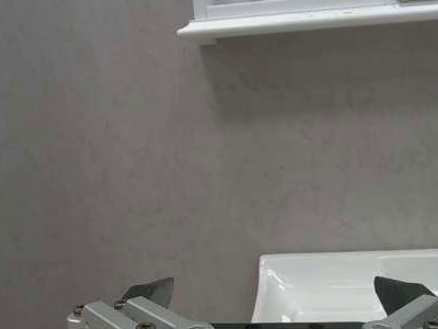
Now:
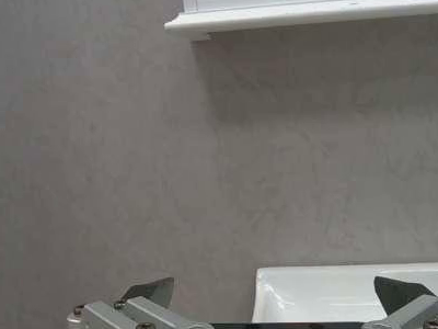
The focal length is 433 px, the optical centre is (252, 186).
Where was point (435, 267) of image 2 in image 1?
[424, 253]
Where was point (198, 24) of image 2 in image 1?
[208, 31]
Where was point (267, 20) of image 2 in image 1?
[270, 27]
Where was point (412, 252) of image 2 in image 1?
[403, 240]
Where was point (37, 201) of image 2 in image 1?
[54, 194]
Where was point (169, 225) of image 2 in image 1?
[177, 216]
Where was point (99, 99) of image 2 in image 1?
[112, 99]
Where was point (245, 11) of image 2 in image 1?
[250, 19]
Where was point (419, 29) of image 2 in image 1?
[408, 34]
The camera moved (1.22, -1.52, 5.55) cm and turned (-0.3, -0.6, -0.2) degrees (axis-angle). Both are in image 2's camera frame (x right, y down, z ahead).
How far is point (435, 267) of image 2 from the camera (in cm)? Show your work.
Same point in image 1: (424, 253)
Lens distortion: small
Corrected for the turn = (424, 253) rotated by (0.3, 0.6, 0.2) degrees = (429, 252)
Parallax in y = 252 - 267 = -15 px
Pixels from centre = 252 - 186 = 66 px
Depth = (focal length * move down - pixels from centre * move ahead) / parallax = (433 * (-1.52) - 66 * 5.55) / (-15) = (-658.16 - 366.3) / (-15) = -1024.46 / (-15) = 68.3 cm
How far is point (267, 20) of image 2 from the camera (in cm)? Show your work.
Same point in image 1: (270, 27)
Lens distortion: small
Corrected for the turn = (270, 27) rotated by (0.3, 0.6, 0.2) degrees = (275, 24)
Parallax in x = 275 - 267 = 8 px, too small to triangulate
Estimated depth ~ 51.1 cm
